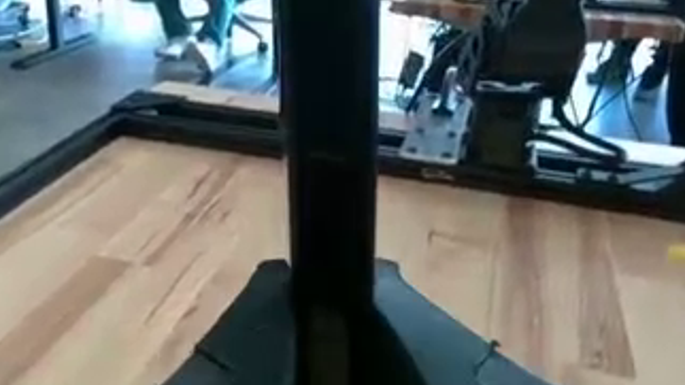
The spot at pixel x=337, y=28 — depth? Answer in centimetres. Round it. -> Looks like 8 cm.
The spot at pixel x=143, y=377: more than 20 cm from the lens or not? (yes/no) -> Yes
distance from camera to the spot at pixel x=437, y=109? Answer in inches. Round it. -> It's 29 in away.
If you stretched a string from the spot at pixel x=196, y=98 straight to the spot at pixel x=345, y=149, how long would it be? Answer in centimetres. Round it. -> Around 71 cm, point to point.
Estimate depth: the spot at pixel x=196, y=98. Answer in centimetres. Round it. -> Looks like 77 cm.
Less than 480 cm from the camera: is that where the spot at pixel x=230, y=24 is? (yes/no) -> Yes
